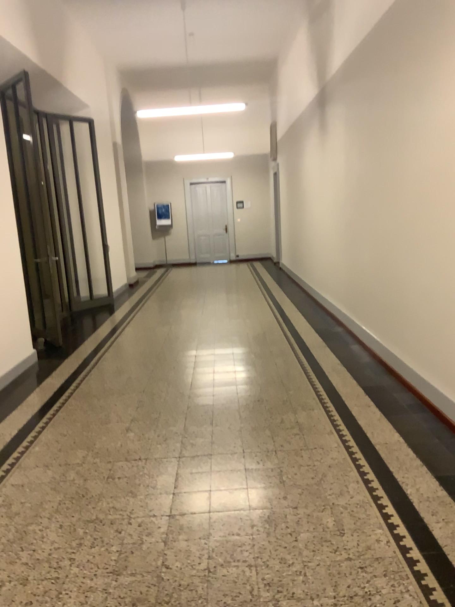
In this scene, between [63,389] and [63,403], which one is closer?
[63,403]

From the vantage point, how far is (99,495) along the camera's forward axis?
2.71 m

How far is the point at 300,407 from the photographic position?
3.77 meters

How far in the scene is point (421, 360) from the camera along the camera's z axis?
3697 millimetres

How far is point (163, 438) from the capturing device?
11.0 ft

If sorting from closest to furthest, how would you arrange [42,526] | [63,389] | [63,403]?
[42,526]
[63,403]
[63,389]

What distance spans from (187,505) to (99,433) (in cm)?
114

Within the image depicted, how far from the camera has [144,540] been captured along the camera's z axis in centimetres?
232

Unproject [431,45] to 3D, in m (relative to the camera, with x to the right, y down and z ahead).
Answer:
(1.34, -1.65, 3.28)

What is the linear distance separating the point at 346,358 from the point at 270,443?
6.02 ft

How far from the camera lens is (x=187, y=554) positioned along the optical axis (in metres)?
2.21

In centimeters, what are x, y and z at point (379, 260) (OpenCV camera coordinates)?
(138, -33, 452)

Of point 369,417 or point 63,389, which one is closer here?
point 369,417

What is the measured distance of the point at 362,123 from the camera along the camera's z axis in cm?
484

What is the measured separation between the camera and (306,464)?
2914mm

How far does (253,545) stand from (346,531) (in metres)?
0.43

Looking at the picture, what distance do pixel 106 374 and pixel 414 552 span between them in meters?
3.40

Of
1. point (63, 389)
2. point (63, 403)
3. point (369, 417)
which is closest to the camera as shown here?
point (369, 417)

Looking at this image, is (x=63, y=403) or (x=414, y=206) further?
(x=63, y=403)

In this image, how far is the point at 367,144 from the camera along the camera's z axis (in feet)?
15.5

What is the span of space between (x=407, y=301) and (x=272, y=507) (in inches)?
81.1

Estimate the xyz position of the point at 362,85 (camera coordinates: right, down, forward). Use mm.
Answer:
(1298, -2016, 4777)

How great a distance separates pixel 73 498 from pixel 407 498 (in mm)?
1744
